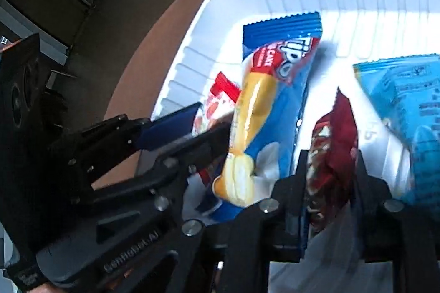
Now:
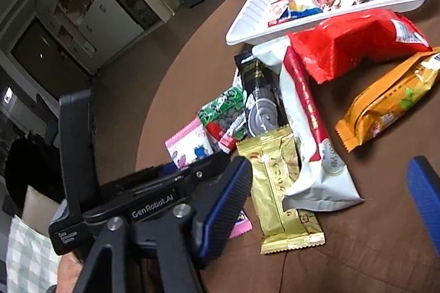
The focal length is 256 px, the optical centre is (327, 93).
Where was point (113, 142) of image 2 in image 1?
[100, 90]
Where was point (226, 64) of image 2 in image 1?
hidden
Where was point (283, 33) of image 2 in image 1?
hidden
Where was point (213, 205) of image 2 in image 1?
on the gripper
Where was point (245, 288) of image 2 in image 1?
out of view
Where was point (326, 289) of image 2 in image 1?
out of view
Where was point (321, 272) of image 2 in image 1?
out of view
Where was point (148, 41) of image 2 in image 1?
out of view
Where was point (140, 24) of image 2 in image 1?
out of view
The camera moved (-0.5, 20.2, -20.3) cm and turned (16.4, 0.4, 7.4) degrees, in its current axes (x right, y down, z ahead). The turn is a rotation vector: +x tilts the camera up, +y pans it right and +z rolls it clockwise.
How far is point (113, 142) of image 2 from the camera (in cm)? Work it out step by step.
Same point in image 1: (100, 90)
Lens distortion: too large to triangulate
Depth ≈ 155.6 cm
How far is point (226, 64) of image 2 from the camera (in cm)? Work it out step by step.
Same point in image 1: hidden, so can't triangulate
Depth ≈ 34.4 cm
